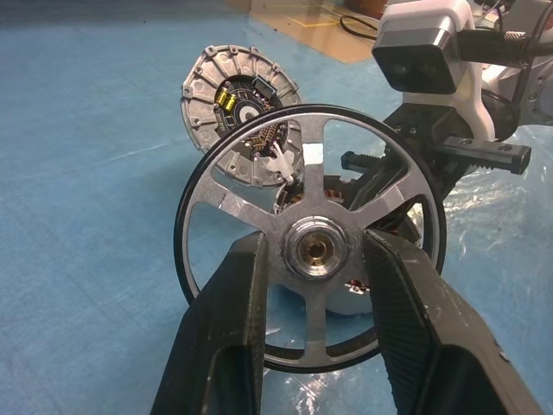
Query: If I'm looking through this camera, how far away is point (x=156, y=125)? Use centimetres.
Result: 29.3 cm.
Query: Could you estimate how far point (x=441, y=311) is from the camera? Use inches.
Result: 2.5 in.
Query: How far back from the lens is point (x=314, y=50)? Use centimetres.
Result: 59.5 cm.
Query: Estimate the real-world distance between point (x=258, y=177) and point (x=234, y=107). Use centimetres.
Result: 3.9 cm.
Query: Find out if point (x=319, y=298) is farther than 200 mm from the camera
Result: No.
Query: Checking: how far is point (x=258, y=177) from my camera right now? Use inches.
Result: 7.0 in.
